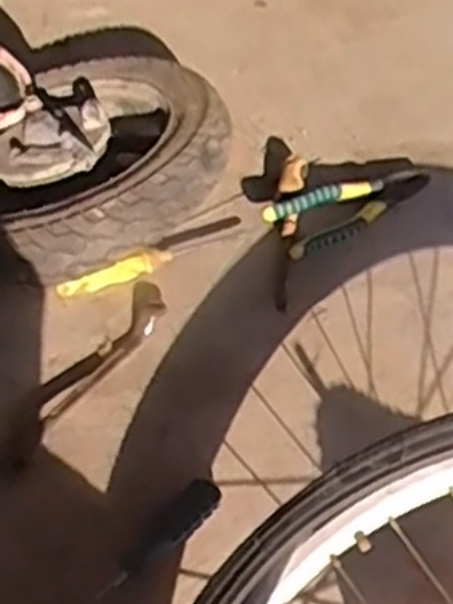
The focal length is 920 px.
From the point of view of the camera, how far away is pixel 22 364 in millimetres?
853

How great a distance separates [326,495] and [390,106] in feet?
2.150

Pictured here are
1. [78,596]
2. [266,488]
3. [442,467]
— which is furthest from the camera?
[266,488]

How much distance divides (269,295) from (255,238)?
90 millimetres

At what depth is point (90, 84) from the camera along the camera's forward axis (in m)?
1.066

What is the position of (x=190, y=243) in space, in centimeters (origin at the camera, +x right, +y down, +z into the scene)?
(-3.9, -6.2, 98.1)

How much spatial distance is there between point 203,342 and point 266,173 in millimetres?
258

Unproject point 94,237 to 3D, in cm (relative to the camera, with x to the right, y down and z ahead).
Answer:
(-12.0, -5.9, 83.3)

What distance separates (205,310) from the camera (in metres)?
0.920

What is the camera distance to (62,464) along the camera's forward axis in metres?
0.786

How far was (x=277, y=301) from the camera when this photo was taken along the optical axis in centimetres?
91.7

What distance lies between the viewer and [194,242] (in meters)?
0.982

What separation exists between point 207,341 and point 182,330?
3.3cm

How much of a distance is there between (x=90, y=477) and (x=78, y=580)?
0.328 ft

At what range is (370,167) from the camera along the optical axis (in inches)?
41.88

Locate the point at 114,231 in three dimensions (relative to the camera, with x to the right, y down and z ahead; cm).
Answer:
(-10.2, -6.4, 83.7)

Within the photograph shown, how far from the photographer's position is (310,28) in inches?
50.70

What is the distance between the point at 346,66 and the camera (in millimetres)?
1210

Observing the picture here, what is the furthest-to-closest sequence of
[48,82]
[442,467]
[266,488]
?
[48,82], [266,488], [442,467]

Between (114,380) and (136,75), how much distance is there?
380mm

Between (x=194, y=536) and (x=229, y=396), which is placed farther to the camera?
(x=229, y=396)

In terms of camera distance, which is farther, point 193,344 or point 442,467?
point 193,344

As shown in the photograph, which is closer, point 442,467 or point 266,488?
point 442,467
